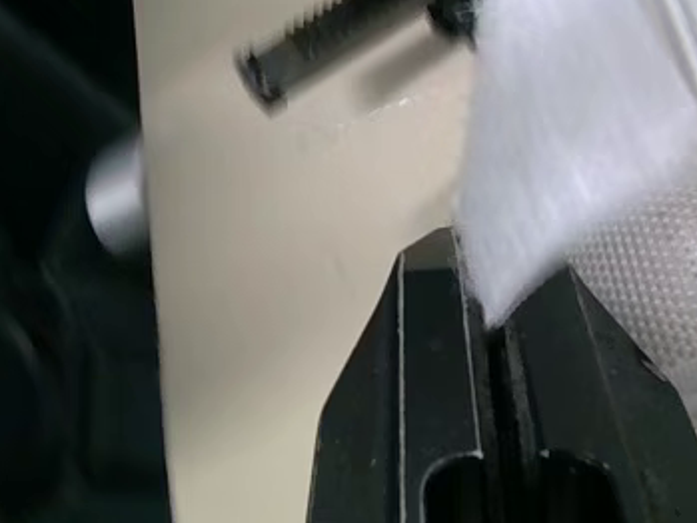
Distance of the point at (578, 370) from camera < 20 centimetres? Yes or no?
yes
From where this photo was taken, how far away is the point at (284, 264)? [cm]
22.1
The point at (228, 248) — depth? [cm]
23.3
Please report the distance between the lens and the point at (260, 262). [cm]
22.6
